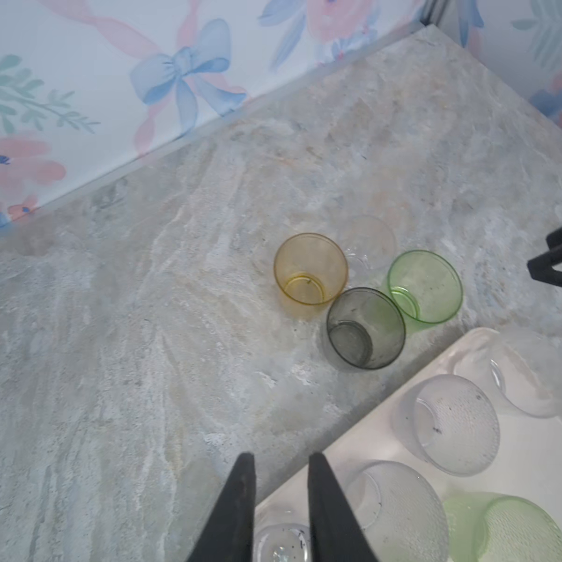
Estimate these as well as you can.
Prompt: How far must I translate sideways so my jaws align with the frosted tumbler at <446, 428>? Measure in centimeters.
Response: 13.5 cm right.

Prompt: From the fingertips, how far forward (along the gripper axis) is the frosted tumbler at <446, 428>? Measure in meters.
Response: 0.120 m.

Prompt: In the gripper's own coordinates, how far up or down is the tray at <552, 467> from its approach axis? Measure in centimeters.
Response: 21.4 cm down.

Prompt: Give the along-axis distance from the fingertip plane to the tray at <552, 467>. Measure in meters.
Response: 0.149 m.

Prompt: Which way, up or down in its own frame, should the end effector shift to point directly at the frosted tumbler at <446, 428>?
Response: Down.

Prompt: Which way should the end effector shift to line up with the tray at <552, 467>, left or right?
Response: Right.

